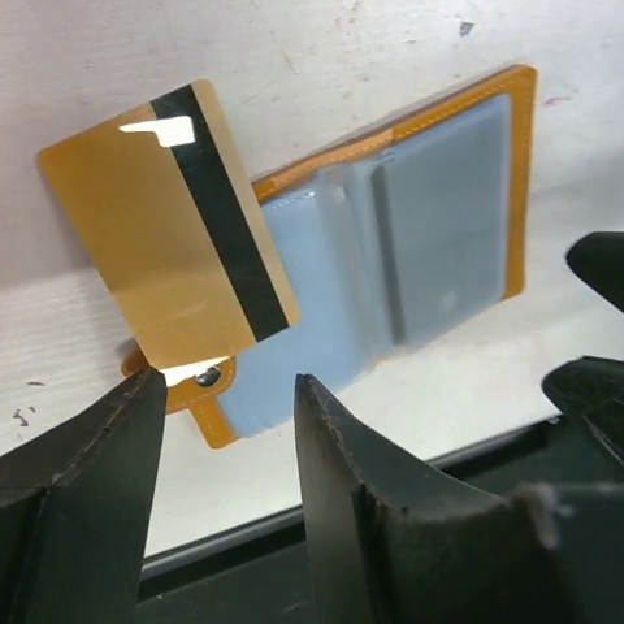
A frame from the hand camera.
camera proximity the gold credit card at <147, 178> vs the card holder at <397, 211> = gold credit card
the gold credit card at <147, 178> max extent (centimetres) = 8.5
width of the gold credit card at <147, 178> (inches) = 2.1
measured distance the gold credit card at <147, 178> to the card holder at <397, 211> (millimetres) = 93
